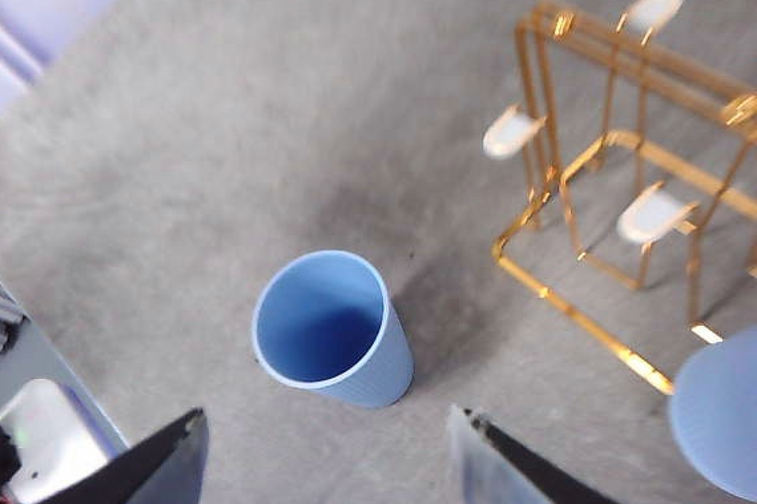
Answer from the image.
### You're looking through the wrist camera. How would you move to aim straight at the rack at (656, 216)? Use a full sentence.
Move 13.4 cm to the right and 1.6 cm up to align with the rack.

### Along the gripper's pointing direction, how far is the fingertip plane from the rack? Tell me briefly.
13.7 cm forward.

### From the jaws, how far left or right is the upright cup? Tell me briefly.
0.8 cm to the left or so.

### How far is the upright cup from me, looking through this camera? Tell me briefly.
Roughly 41.6 cm from the viewpoint.

